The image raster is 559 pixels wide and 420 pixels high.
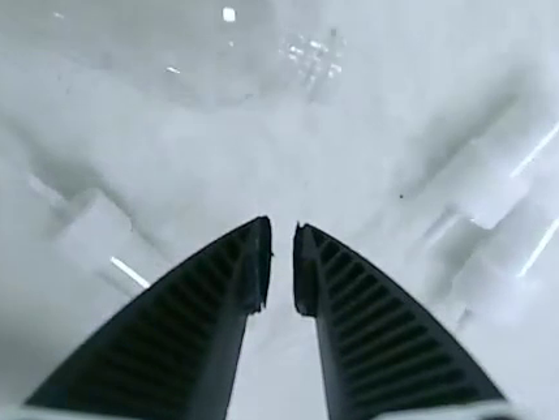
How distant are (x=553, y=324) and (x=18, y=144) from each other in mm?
192

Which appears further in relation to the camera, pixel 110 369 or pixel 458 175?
pixel 458 175

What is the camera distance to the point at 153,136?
18.7 centimetres

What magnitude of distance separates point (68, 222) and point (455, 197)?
120 mm

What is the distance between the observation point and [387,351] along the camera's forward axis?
9.6 cm

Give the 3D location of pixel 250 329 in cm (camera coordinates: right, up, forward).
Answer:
(-1.1, -4.5, 22.6)

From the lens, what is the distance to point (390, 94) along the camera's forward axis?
0.558 feet

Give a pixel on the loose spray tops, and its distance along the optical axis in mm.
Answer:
[494,189], 164 mm

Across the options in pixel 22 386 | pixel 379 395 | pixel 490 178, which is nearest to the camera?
pixel 379 395

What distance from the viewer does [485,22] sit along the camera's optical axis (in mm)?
156

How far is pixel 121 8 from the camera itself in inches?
6.57

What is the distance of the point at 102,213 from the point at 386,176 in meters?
0.091

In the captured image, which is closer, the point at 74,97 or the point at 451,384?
the point at 451,384

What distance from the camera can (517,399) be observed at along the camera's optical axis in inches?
8.98

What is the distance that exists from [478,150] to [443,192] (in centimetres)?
2.3

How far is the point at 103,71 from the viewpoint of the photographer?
0.177 m

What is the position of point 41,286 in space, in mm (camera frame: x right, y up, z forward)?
(-88, -28, 225)

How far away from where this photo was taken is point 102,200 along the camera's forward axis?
0.630 feet
